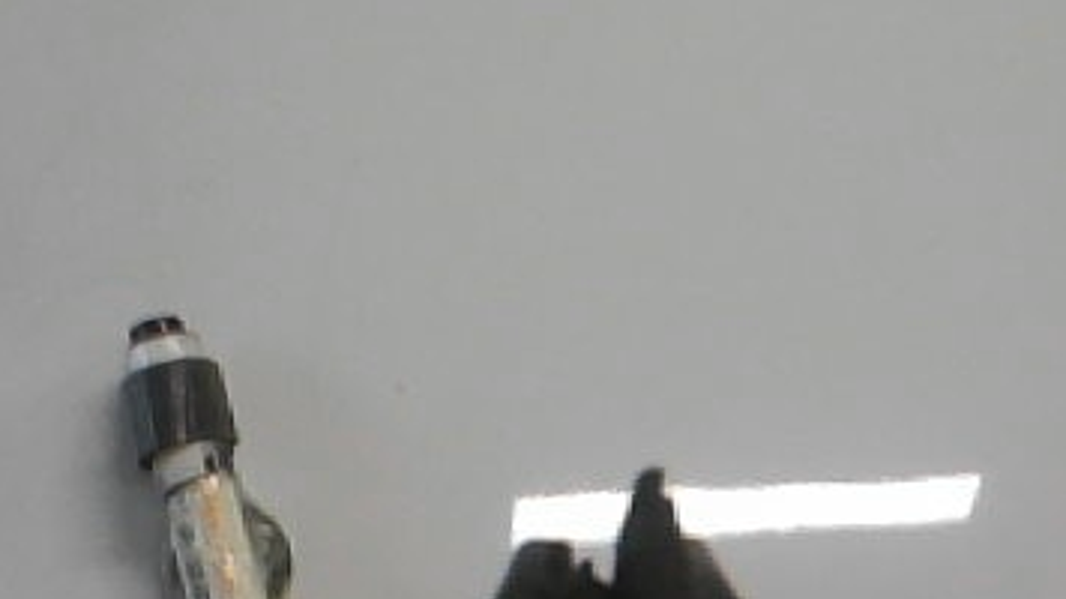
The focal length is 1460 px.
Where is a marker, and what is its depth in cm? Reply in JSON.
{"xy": [217, 561], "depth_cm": 34.6}
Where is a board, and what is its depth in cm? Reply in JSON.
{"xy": [1004, 103], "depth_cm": 42.0}
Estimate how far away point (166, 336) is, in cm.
35.8
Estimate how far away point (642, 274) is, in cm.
39.8
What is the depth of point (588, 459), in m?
0.39
